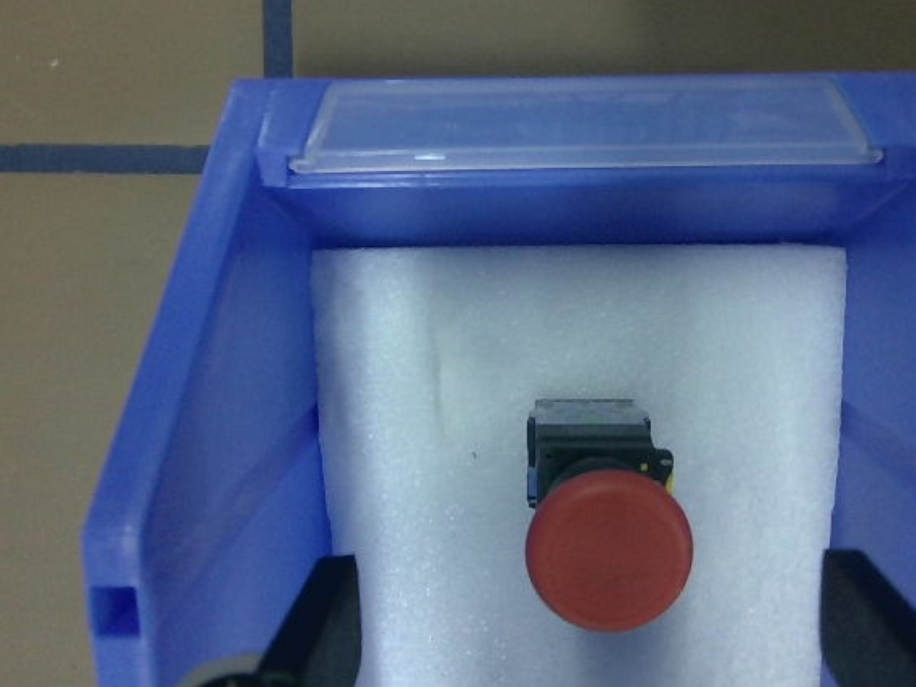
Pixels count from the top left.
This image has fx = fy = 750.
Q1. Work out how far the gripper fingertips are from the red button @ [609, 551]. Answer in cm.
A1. 1.2 cm

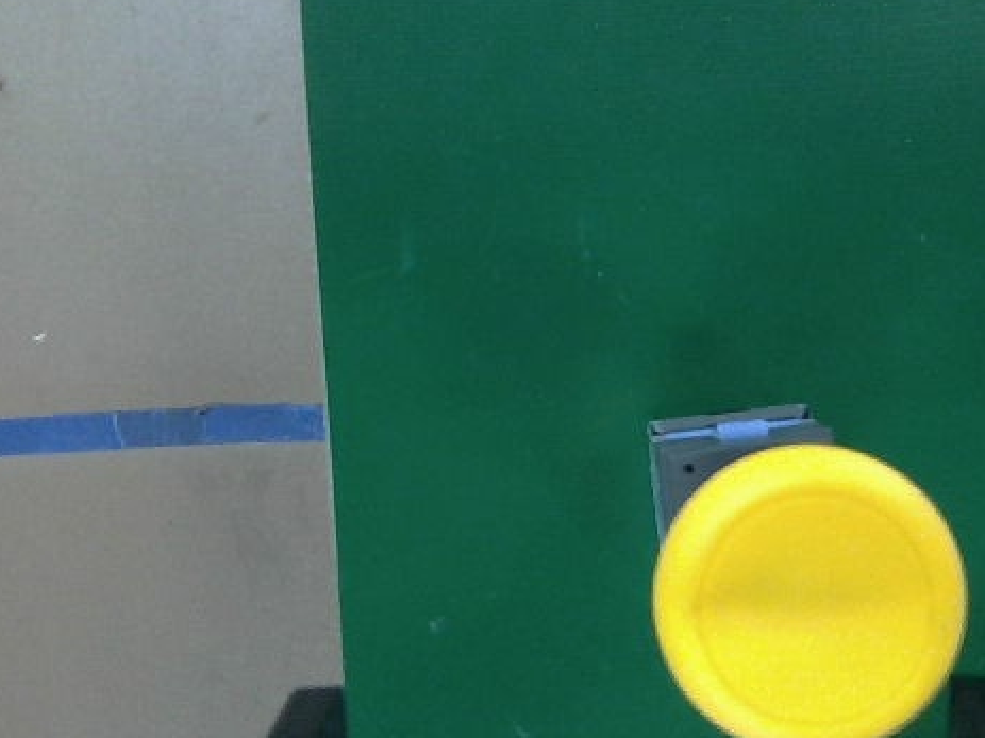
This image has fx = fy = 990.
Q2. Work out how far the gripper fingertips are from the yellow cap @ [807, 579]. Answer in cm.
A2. 4.4 cm

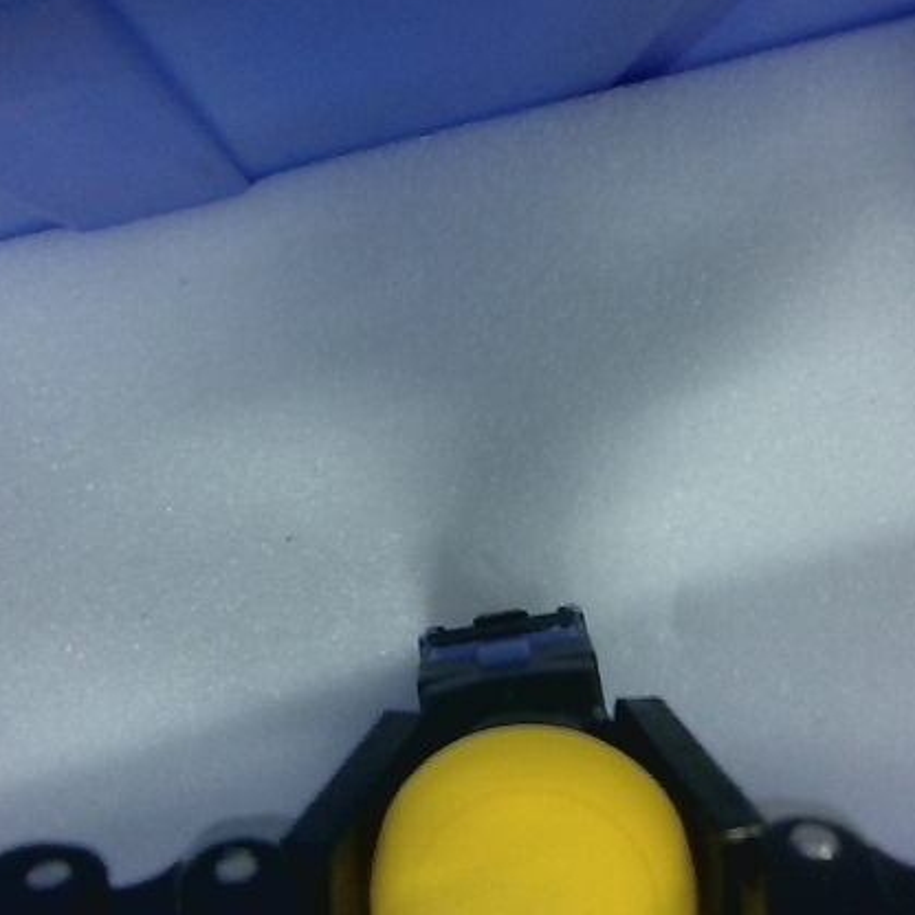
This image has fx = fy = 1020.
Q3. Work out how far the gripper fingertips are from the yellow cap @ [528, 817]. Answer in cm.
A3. 3.6 cm

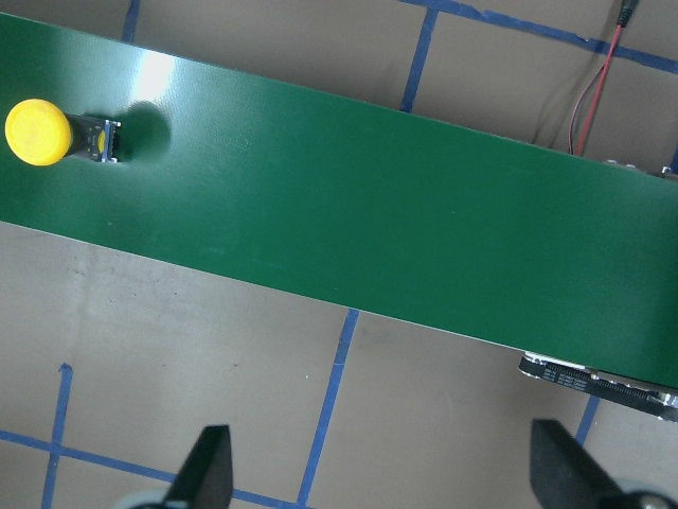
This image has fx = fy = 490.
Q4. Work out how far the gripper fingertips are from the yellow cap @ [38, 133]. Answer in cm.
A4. 26.7 cm

